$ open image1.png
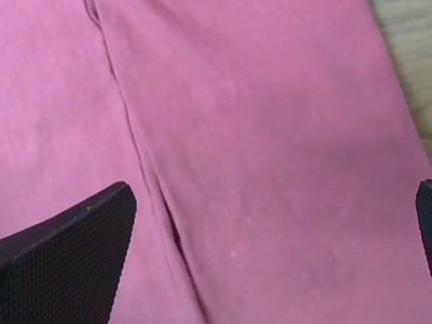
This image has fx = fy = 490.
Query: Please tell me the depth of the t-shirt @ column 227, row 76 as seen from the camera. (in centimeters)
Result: approximately 22.5 centimetres
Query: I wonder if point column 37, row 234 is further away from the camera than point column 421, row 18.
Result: no
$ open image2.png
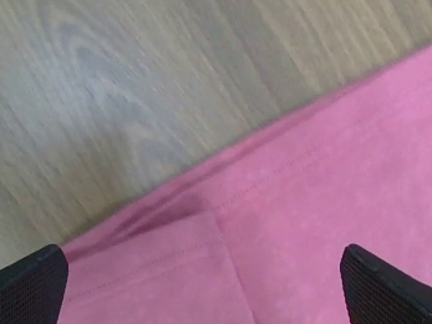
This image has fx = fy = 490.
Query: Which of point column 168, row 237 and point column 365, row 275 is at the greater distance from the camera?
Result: point column 168, row 237
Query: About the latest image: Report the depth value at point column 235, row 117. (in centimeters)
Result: approximately 22.4 centimetres
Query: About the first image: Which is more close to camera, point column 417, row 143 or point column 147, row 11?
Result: point column 417, row 143
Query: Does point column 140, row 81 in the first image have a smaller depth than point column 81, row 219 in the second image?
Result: no
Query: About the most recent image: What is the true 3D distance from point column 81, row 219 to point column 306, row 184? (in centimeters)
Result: approximately 10.5 centimetres
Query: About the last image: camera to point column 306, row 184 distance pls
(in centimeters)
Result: approximately 23.2 centimetres
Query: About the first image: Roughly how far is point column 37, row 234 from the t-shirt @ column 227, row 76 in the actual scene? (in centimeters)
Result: approximately 13.3 centimetres
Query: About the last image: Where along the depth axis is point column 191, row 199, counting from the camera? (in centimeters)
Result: approximately 21.7 centimetres
